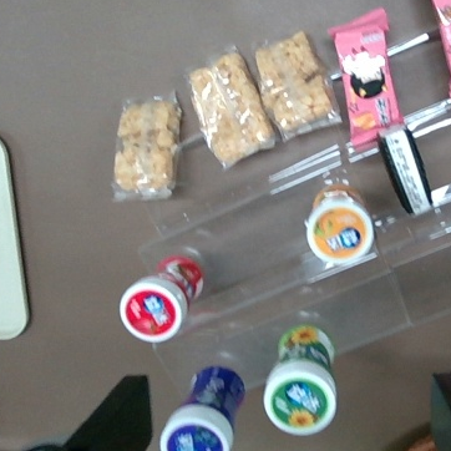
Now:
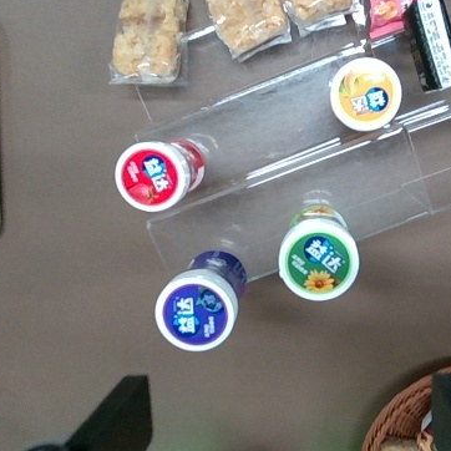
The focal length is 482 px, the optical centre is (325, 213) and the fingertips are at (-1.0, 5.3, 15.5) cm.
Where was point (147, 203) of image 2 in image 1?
[150, 334]
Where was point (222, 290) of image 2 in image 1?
[216, 427]
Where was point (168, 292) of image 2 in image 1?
[170, 429]
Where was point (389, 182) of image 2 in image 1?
[369, 301]
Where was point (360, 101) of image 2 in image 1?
[334, 240]
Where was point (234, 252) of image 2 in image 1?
[232, 364]
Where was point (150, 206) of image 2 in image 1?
[153, 336]
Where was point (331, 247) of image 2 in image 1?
[309, 391]
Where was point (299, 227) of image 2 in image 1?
[280, 371]
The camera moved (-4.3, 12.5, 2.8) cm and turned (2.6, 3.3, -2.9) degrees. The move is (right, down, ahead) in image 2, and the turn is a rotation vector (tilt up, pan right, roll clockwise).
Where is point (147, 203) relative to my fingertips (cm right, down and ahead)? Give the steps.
In image 1: (150, 334)
Lens distortion: small
Without the rotation = (150, 334) rotated by (-2.6, -3.3, 2.9) degrees = (109, 351)
Shift in y = 351 - 203 = 148 px
Pixels from centre = 351 - 213 = 138 px
Depth = (focal length * move down - pixels from centre * move ahead) / shift = (482 * 12.5 - 138 * 2.8) / 148 = (6025 - 386.4) / 148 = 5638.6 / 148 = 38.1 cm
Right of the camera = (x - centre x) * depth / focal length = (147 - 325) * 38.1 / 482 = -14.1 cm
Down from the camera = (y - centre y) * depth / focal length = (203 - 213) * 38.1 / 482 = -0.8 cm
From the fingertips = (right, down, depth) - fingertips = (-14.1, -0.8, 38.1) - (-1.0, 5.3, 15.5) = (-13.1, -6.1, 22.6) cm
Would the fingertips close on that exact spot? no
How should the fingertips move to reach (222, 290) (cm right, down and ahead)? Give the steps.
In image 1: (216, 427)
Lens distortion: small
Without the rotation = (216, 427) rotated by (-2.6, -3.3, 2.9) degrees = (172, 451)
Shift in y = 451 - 290 = 161 px
Pixels from centre = 451 - 213 = 238 px
Depth = (focal length * move down - pixels from centre * move ahead) / shift = (482 * 12.5 - 238 * 2.8) / 161 = (6025 - 666.4) / 161 = 5358.6 / 161 = 33.3 cm
Right of the camera = (x - centre x) * depth / focal length = (222 - 325) * 33.3 / 482 = -7.1 cm
Down from the camera = (y - centre y) * depth / focal length = (290 - 213) * 33.3 / 482 = 5.3 cm
From the fingertips = (right, down, depth) - fingertips = (-7.1, 5.3, 33.3) - (-1.0, 5.3, 15.5) = (-6.1, 0.0, 17.8) cm
Would the fingertips close on that exact spot? no
